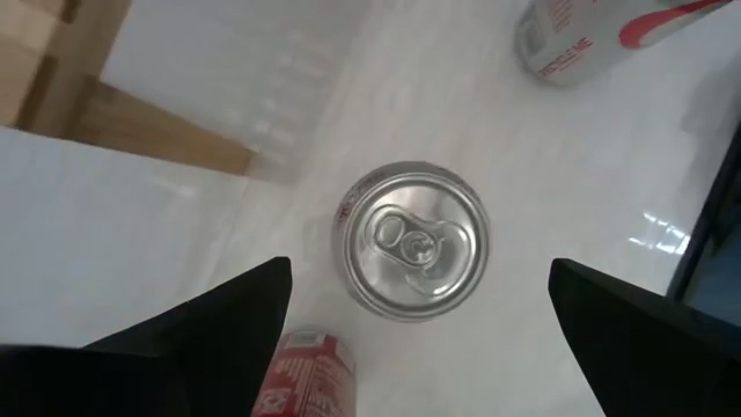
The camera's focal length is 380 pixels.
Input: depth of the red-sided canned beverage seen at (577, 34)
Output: 19.4 centimeters
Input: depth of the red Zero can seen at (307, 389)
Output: 17.8 centimeters
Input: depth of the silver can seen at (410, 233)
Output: 25.4 centimeters
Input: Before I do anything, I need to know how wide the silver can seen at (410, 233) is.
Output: 10.6 centimeters
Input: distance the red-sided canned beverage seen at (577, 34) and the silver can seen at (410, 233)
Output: 14.8 centimeters
